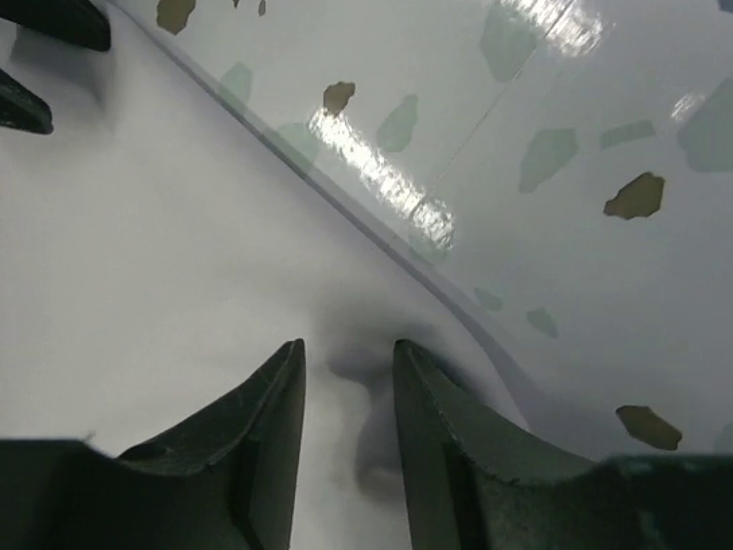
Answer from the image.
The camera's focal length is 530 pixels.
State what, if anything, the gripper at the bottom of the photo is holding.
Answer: It doesn't appear to be holding anything; its jaws are open over white fabric.
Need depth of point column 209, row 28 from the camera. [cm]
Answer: Estimated at 17.2 centimetres.
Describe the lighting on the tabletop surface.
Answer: Bright light reflects off the glossy surface, leaving a few glaring white highlights.
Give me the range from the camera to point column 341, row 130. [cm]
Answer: I'd estimate 15.2 centimetres.
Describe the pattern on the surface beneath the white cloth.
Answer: Scattered brown and pale green irregular chips, like terrazzo
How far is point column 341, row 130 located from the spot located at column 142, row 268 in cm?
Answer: Around 11.1 centimetres.
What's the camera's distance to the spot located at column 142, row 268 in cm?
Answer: Somewhere near 21.3 centimetres.
